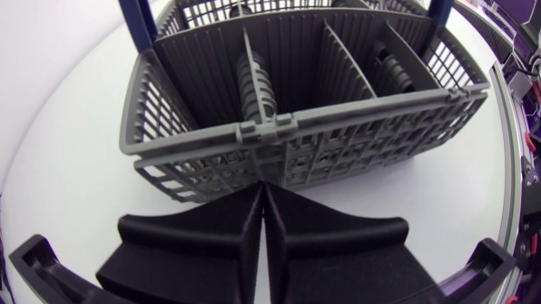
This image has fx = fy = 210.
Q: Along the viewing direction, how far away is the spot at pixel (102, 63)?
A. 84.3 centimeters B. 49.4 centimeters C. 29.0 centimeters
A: C.
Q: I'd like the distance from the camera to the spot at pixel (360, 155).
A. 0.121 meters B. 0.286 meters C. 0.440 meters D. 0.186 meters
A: A.
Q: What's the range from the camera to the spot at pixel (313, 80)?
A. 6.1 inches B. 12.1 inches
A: A.
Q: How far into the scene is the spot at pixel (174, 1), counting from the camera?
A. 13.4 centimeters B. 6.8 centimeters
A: A.
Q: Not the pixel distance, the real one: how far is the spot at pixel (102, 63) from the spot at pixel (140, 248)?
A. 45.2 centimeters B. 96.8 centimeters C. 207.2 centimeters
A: A.
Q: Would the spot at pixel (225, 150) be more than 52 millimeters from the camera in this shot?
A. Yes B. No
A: A.
